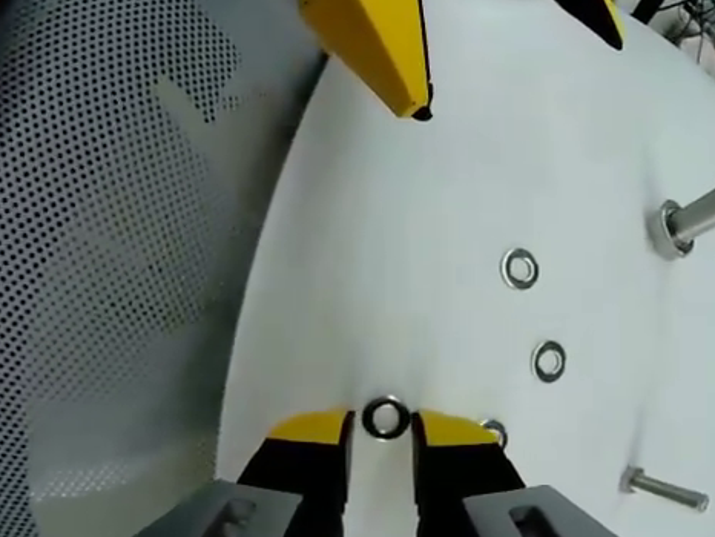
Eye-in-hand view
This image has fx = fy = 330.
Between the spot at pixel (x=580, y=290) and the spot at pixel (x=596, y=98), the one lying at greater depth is the spot at pixel (x=596, y=98).
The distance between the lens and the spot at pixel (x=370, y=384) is 0.13 meters.
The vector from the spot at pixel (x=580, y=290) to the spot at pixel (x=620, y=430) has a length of 0.08 meters.
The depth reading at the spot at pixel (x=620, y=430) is 0.11 meters.
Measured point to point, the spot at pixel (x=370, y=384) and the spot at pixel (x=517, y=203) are 0.11 meters apart.
